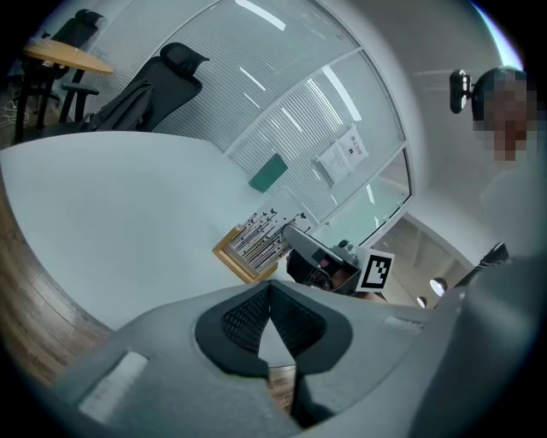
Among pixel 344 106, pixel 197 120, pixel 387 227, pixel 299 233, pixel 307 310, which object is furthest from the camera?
pixel 387 227

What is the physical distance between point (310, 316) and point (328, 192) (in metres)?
1.24

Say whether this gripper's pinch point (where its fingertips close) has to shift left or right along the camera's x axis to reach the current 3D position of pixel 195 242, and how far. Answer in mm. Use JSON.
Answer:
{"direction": "left", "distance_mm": 138}

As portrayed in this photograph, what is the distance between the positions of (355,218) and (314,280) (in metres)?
1.68

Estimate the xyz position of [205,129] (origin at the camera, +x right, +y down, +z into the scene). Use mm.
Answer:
(-481, -638, 770)

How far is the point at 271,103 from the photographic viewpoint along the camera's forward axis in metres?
0.75

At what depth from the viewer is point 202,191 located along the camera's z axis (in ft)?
1.06

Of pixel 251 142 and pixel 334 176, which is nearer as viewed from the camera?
pixel 251 142

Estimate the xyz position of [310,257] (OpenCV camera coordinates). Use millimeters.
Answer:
(56, 58, 177)

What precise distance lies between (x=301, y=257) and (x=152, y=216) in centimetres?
25.3

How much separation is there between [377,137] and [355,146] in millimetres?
324

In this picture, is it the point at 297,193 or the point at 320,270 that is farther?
the point at 297,193

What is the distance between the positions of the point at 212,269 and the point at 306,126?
1095 mm

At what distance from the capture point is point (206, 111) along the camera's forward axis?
2.327 feet

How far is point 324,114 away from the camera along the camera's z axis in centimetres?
82.1

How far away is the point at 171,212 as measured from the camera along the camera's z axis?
195 mm

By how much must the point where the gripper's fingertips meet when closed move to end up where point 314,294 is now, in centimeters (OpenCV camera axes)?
(2.2, 0.1, -2.9)

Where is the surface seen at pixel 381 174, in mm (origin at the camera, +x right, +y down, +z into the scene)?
(1326, -526, 1245)

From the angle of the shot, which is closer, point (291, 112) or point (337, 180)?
point (291, 112)

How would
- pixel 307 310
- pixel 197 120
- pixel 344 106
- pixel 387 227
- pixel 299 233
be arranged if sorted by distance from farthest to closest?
1. pixel 387 227
2. pixel 344 106
3. pixel 197 120
4. pixel 299 233
5. pixel 307 310

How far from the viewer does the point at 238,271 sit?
21.8 cm

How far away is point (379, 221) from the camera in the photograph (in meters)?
1.61

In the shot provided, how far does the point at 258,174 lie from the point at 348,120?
936 millimetres

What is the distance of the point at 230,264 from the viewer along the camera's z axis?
215 mm

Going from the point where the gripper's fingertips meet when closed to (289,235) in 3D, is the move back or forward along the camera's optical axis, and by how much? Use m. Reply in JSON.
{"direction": "forward", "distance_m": 0.082}

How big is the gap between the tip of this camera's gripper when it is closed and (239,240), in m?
0.12

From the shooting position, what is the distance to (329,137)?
915 mm
